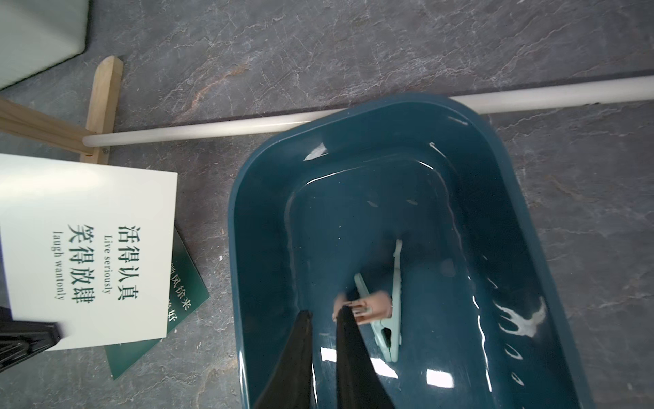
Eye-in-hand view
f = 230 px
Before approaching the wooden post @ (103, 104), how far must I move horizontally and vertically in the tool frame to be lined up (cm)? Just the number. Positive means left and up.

[29.1, 5.7]

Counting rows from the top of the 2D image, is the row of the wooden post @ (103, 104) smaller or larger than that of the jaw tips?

smaller

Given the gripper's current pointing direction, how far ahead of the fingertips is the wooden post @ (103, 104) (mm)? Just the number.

251

